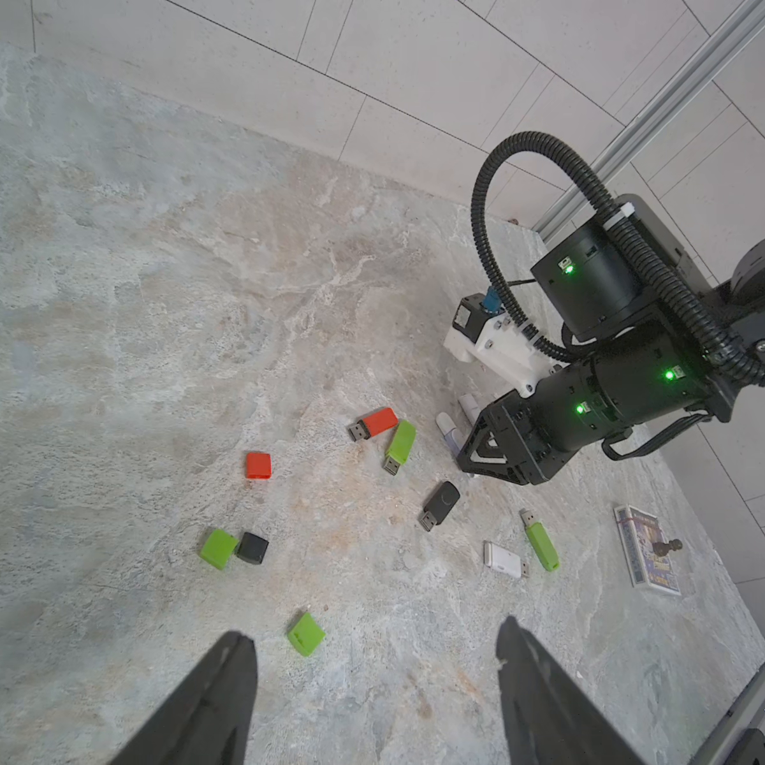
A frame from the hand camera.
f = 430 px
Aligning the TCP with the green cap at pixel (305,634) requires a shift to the left.
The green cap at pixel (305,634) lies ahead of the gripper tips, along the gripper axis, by 4 inches.
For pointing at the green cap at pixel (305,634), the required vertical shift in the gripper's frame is down.
